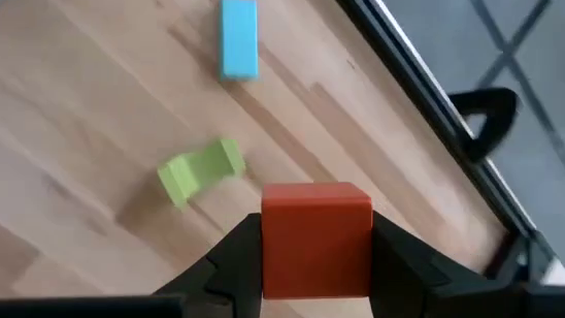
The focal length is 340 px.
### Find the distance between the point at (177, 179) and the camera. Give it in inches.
9.6

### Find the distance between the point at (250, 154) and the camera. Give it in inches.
11.5

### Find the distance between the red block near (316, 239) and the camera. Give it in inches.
3.6

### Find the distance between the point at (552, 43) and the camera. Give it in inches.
76.2

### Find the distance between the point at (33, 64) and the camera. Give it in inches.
8.9

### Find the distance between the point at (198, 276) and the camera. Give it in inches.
2.5

